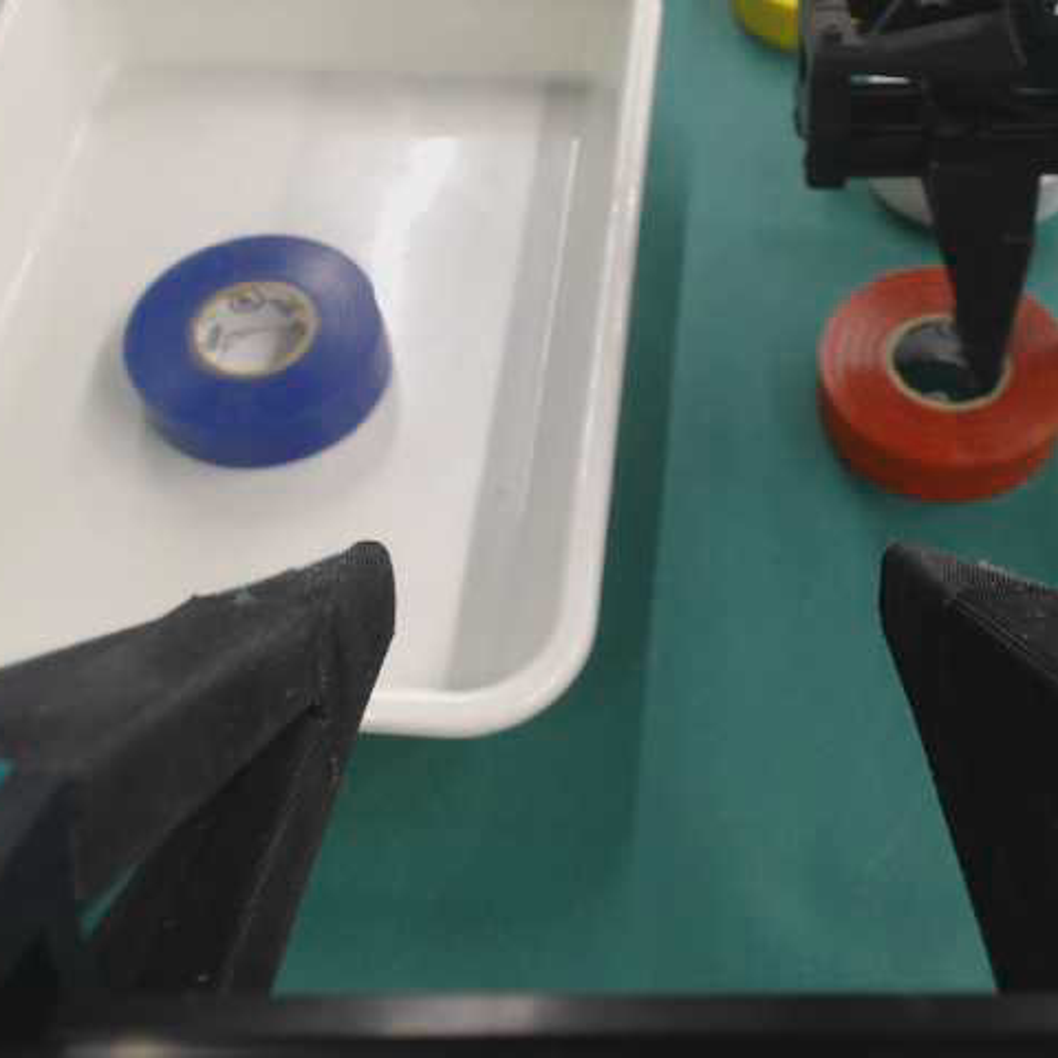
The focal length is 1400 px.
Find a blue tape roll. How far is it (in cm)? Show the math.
Pixel: (254, 342)
Opposite edges: (139, 391), (378, 312)
Apparent span = √((378 − 139)² + (391 − 312)²) = 252 px
Physical span ≈ 7.2 cm
Distance from the camera = focal length × physical span ÷ apparent span = 1400 × 7.2 ÷ 252 = 40.0 cm
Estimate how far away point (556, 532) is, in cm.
36.6
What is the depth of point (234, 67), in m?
0.508
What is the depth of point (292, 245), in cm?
43.0
